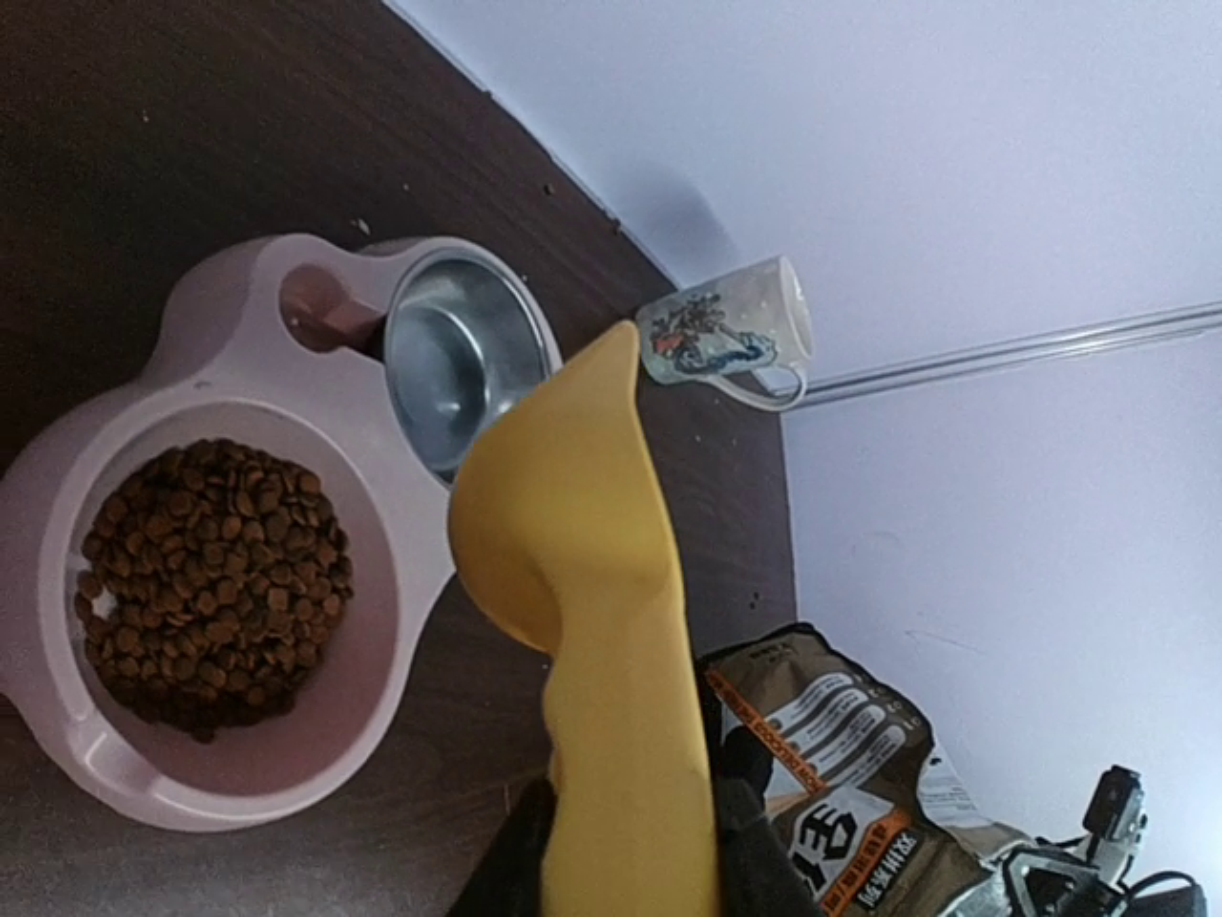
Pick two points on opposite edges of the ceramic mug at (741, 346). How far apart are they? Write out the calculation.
Physical size: about 15.3 cm
Edge pixels: (652, 378), (811, 322)
Apparent size = sqrt((811 - 652)^2 + (378 - 322)^2) = 169 px
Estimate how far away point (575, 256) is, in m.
0.48
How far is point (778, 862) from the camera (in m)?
0.07
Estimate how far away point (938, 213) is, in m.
0.58
